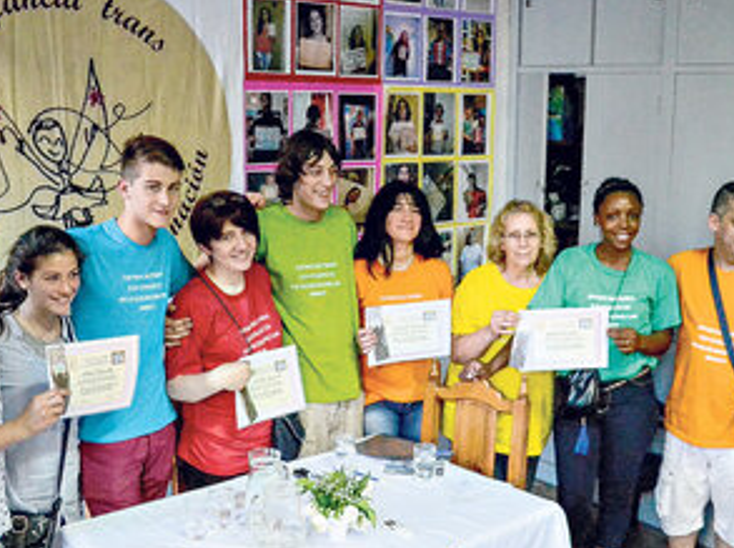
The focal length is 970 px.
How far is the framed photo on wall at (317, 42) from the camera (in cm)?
409.8
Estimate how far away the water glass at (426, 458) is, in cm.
290.6
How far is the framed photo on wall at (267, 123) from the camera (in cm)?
394.7
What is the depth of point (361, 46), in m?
4.289
